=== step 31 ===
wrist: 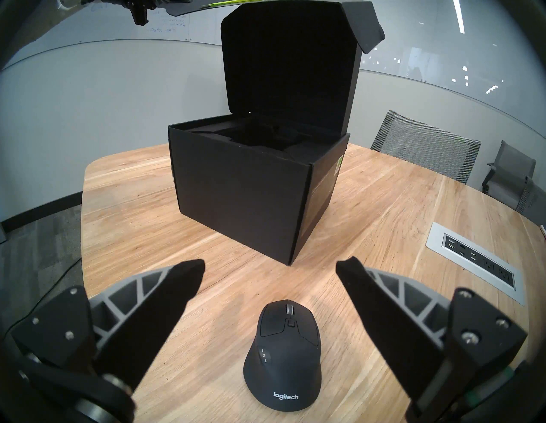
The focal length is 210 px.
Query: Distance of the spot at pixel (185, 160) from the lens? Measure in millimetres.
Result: ~296mm
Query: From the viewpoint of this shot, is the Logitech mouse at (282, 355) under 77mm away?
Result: no
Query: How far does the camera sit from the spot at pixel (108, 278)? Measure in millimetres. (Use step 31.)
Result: ~238mm
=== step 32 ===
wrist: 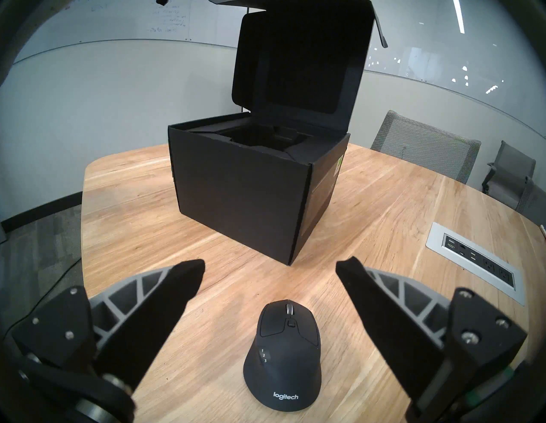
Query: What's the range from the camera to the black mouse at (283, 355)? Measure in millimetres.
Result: ~162mm
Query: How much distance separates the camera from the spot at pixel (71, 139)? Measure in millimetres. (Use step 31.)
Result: ~1256mm
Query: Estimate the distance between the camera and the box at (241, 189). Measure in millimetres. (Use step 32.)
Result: ~272mm
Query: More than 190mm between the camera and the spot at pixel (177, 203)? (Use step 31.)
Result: yes
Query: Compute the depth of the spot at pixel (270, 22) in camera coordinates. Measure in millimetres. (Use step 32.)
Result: ~316mm
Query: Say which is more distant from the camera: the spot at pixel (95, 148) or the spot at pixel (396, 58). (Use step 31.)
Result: the spot at pixel (396, 58)
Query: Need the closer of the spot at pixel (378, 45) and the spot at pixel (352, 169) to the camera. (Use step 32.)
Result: the spot at pixel (352, 169)
